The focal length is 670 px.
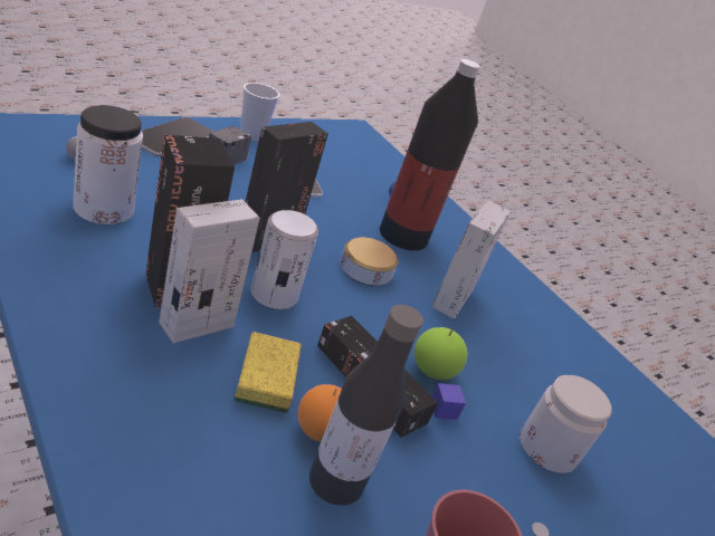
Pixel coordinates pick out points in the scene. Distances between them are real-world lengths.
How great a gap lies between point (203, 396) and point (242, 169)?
54.4 cm

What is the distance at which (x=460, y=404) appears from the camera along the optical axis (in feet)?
2.679

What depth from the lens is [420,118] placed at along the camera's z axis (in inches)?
40.61

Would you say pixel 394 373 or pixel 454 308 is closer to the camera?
pixel 394 373

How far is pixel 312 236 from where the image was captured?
0.850 metres

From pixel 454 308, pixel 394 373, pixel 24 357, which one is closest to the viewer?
pixel 394 373

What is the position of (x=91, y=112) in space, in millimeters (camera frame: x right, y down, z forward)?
(-351, -205, 886)

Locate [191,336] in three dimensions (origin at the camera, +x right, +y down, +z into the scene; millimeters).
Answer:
(-200, 83, 812)

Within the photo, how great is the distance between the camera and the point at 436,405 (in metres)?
0.792

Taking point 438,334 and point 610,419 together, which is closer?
point 438,334

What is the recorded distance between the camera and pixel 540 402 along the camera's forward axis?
0.803 m

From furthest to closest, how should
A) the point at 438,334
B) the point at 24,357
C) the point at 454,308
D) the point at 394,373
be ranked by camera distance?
the point at 454,308 → the point at 438,334 → the point at 24,357 → the point at 394,373

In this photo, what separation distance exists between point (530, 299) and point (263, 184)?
48.1 cm

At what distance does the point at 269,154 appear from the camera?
909 mm

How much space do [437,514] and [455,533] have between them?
0.164 feet

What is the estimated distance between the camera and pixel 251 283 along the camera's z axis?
36.83 inches

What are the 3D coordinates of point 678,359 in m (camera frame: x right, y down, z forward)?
(1.259, 0.357, 2.640)

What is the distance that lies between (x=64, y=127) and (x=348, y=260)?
0.542 m

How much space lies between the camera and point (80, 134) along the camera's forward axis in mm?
873

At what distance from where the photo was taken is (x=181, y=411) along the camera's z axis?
723 mm

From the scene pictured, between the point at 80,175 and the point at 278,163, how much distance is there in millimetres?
265

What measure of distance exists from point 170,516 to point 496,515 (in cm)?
30.3

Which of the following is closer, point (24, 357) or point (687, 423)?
point (24, 357)
